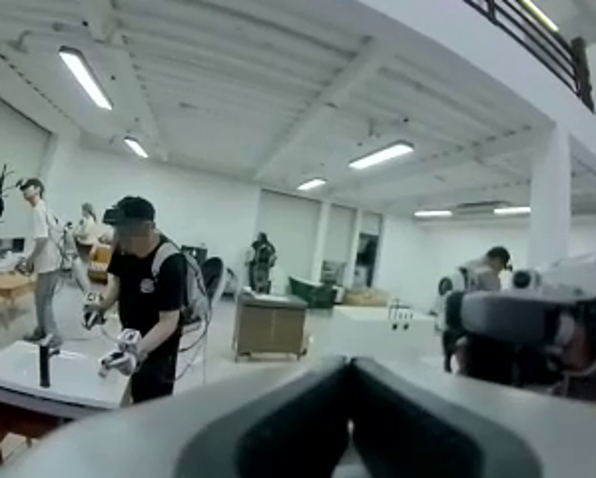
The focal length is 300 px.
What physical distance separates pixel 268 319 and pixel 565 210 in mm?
3207

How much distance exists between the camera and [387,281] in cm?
538.7

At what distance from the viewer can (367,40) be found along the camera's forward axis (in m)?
1.817

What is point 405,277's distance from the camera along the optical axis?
537.7 centimetres

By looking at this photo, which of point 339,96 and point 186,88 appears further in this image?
point 186,88

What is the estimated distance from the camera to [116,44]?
6.826 ft

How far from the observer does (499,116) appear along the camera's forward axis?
2.383m

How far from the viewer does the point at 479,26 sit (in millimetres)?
1456

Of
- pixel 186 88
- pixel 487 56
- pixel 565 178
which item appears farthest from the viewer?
pixel 186 88

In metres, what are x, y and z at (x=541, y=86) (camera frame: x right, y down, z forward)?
(1.853, -1.158, 1.680)

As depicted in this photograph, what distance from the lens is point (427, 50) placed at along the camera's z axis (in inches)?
56.56

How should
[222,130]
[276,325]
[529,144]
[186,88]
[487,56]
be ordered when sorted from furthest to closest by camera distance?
[222,130], [276,325], [186,88], [529,144], [487,56]

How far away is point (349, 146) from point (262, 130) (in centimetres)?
124.7

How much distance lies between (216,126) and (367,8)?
10.771ft

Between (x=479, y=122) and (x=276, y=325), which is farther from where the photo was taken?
(x=276, y=325)

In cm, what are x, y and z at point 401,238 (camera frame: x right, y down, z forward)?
(193.4, 0.0, 541.5)

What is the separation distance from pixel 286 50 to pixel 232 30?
17.60 inches

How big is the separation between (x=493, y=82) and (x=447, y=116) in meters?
1.188

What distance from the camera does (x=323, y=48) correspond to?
2013mm

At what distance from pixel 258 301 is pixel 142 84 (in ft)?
9.335

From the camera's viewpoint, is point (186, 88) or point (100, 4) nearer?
point (100, 4)

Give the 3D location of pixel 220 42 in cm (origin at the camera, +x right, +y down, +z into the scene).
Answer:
(-67.5, -157.1, 214.0)

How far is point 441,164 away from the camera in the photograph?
12.155 feet
